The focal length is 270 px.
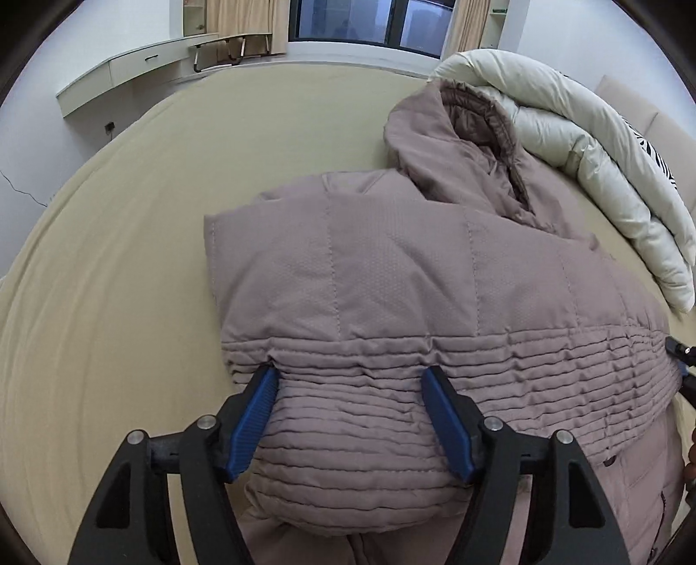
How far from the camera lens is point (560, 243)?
147mm

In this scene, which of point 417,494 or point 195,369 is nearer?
point 417,494

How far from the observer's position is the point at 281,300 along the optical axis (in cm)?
11.5

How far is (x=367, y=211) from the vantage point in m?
0.127

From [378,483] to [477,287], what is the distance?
0.326 feet

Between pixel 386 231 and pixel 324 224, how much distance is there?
0.030 metres

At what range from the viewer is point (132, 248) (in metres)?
0.171

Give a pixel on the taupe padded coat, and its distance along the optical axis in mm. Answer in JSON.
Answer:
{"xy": [392, 277], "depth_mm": 117}

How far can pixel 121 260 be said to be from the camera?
0.163 metres

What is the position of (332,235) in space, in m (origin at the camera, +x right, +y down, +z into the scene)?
(-0.007, -0.031, 0.124)

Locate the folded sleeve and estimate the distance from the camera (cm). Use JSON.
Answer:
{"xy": [499, 361], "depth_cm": 11.5}

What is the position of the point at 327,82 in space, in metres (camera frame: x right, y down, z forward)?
(-0.055, -0.603, 0.557)

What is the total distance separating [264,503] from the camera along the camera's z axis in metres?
0.081

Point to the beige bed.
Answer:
[109,283]

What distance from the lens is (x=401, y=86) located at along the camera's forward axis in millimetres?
645

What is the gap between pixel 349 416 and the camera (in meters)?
0.098

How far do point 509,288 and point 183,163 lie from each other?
35.6cm

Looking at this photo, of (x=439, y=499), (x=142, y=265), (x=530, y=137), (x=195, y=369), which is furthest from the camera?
(x=530, y=137)

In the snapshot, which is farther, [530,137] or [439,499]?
[530,137]

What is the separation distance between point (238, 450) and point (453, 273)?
0.378ft
